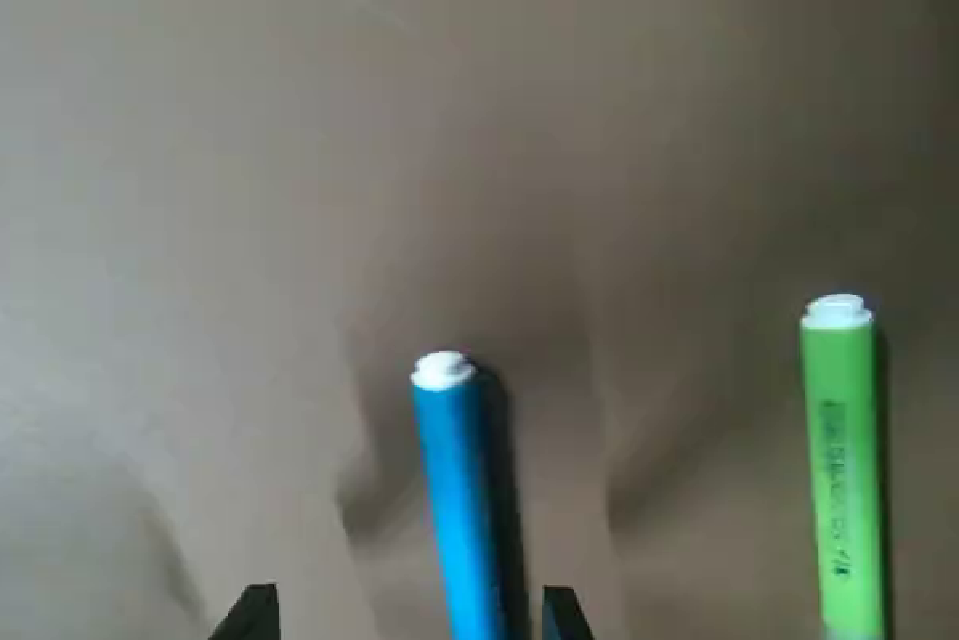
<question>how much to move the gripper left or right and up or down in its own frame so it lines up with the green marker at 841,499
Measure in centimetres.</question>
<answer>11.3 cm right; 2.4 cm up</answer>
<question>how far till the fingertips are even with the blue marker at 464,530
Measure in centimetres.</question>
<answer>0.7 cm</answer>
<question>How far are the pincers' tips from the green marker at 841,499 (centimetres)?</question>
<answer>11.6 cm</answer>
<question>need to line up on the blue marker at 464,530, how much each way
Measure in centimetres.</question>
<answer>1.3 cm right; 1.7 cm up</answer>
